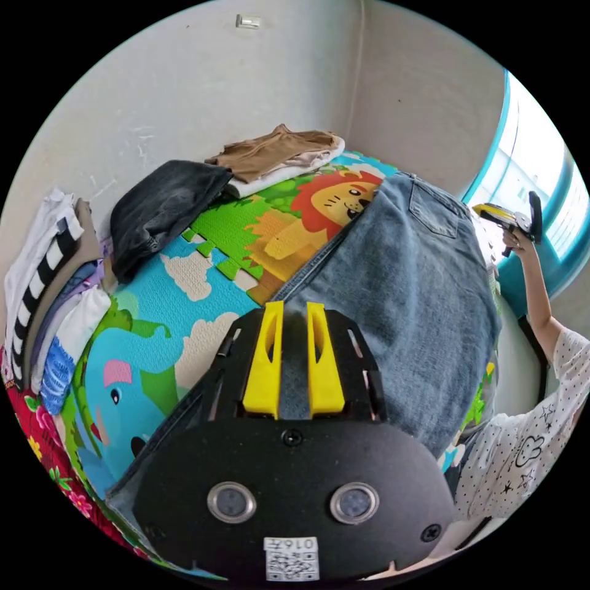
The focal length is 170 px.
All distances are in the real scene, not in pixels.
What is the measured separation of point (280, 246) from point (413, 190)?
16.53 inches

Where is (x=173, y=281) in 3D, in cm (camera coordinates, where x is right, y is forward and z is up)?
(-23.9, 28.5, 3.9)

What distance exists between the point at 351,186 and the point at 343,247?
1.017 ft

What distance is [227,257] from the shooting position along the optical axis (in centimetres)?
30.7

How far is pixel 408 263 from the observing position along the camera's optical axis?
0.777ft

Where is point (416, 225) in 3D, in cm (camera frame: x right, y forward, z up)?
(27.3, 31.5, 17.1)

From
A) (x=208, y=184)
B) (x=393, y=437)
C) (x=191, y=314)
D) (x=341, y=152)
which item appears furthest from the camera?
(x=341, y=152)

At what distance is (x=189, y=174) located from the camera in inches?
13.34

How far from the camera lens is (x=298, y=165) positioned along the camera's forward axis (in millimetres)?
436

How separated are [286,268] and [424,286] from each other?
231mm

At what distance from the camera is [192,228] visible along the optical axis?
1.153ft

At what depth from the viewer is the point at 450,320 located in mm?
204

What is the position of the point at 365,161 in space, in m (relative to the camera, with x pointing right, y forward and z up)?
(0.290, 0.549, 0.586)

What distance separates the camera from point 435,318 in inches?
8.06

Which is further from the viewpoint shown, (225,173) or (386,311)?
(225,173)

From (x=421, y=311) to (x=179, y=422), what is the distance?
378 mm

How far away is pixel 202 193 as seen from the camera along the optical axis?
1.015 feet

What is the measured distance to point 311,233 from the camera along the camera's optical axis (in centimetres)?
33.3

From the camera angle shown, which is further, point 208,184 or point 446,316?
point 208,184

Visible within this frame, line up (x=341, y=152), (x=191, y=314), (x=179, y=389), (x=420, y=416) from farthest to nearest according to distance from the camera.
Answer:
(x=341, y=152), (x=191, y=314), (x=179, y=389), (x=420, y=416)

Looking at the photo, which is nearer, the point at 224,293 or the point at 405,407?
the point at 405,407

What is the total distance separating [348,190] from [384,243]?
0.276 m

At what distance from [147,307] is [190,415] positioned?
0.705ft
